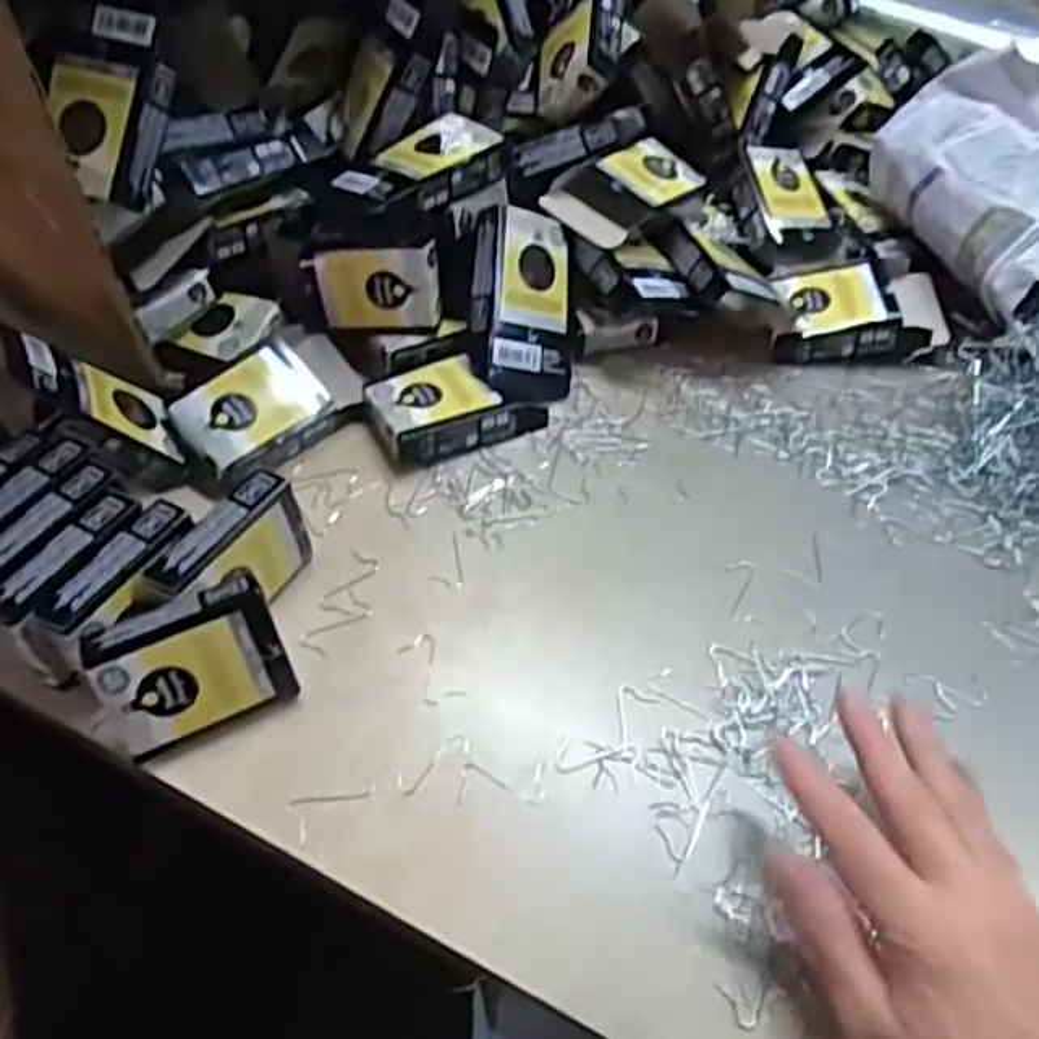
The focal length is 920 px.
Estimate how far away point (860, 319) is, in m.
0.529
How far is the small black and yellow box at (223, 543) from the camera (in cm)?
41.2
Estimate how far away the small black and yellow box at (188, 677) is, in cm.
38.0
